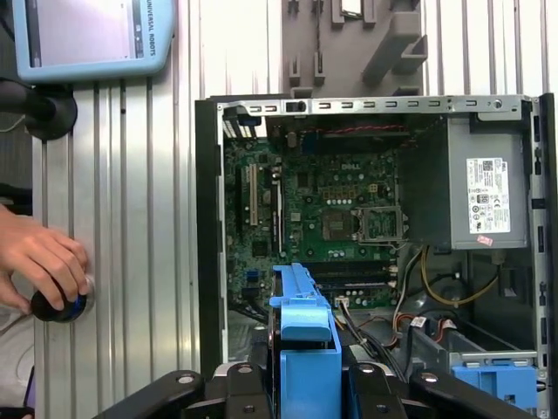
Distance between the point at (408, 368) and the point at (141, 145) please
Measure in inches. Just about 19.0 in.
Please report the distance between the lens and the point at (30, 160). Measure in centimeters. 137.8 cm, roughly.
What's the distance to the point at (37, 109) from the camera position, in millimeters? 478 mm, roughly.
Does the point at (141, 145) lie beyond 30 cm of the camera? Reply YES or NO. YES
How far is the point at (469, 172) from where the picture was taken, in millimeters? Its depth is about 354 mm.
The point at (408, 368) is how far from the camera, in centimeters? Close to 43.7 cm.
